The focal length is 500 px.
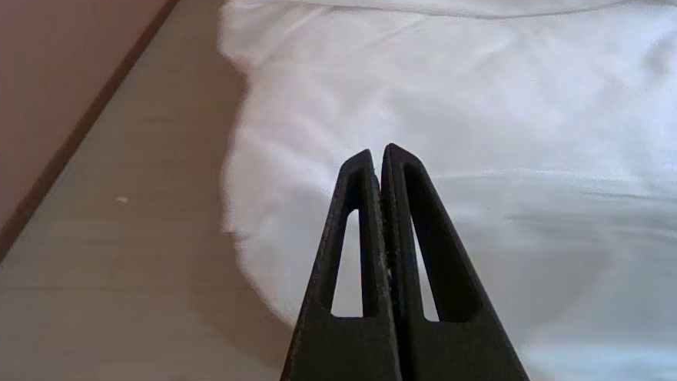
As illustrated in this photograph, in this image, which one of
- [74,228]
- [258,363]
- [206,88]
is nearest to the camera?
[258,363]

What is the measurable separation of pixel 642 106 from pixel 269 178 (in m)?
0.315

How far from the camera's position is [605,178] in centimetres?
39.3

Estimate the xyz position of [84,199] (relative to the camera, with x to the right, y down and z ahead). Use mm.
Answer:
(-615, 23, 1204)

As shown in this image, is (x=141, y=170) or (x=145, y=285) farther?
(x=141, y=170)

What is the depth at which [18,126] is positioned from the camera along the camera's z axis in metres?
1.151

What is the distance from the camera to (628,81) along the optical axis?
0.433m

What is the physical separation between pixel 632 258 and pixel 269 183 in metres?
0.314

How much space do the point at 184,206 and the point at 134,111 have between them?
462mm

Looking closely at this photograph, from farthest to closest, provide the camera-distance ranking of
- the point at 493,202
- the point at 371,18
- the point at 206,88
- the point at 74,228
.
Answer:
the point at 206,88 > the point at 74,228 > the point at 371,18 > the point at 493,202

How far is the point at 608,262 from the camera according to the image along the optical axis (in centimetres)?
43.1

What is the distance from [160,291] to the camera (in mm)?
1002

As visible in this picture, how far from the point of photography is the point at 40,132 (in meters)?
1.222

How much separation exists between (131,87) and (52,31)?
0.304m

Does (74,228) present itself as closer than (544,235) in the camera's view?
No

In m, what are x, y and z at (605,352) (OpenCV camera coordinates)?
(0.266, 0.161, 0.499)

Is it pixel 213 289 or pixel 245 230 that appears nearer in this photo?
pixel 245 230

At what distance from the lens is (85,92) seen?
4.614 ft

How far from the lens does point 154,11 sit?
1841mm

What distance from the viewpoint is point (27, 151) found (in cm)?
117.3

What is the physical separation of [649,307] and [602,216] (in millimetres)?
132

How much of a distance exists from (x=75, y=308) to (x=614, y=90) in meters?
0.991

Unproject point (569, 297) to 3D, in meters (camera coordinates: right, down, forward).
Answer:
(0.212, 0.098, 0.463)
